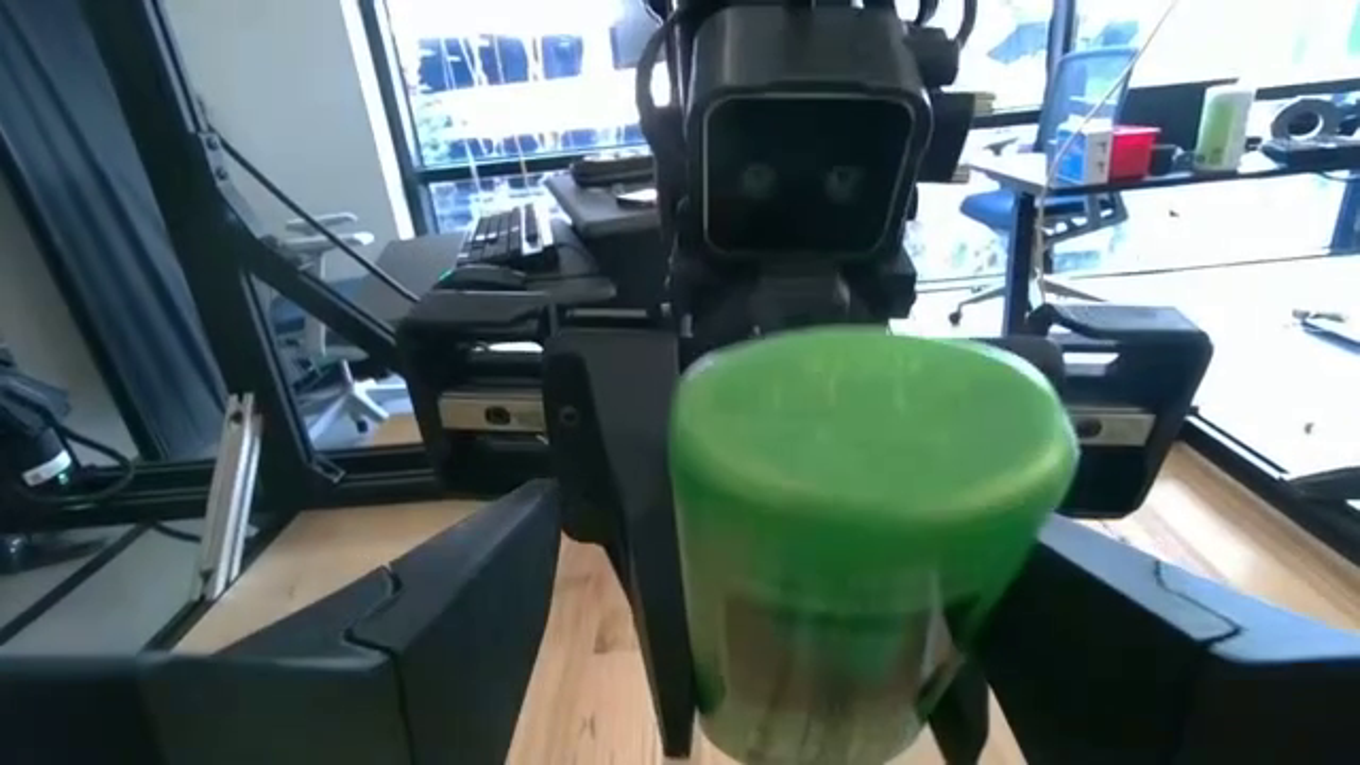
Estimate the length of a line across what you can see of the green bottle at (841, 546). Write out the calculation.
Actual span ≈ 3.5 cm
Edges: (681, 546), (1031, 546)
Span in pixels = 1031 - 681 = 350 px
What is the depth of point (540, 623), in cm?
9.4
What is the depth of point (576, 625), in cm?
41.2
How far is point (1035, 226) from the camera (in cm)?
227.9
